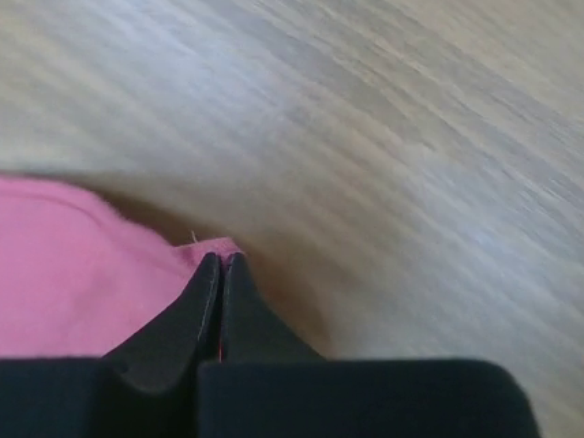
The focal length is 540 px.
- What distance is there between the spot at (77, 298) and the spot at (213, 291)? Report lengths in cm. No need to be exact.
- About 12 centimetres
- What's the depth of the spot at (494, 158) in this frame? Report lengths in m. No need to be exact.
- About 0.19 metres
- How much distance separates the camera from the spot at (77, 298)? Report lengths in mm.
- About 212 millimetres
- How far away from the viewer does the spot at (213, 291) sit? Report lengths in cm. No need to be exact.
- About 11 centimetres
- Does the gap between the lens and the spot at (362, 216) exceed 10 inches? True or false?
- False
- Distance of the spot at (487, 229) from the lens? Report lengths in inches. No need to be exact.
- About 8 inches
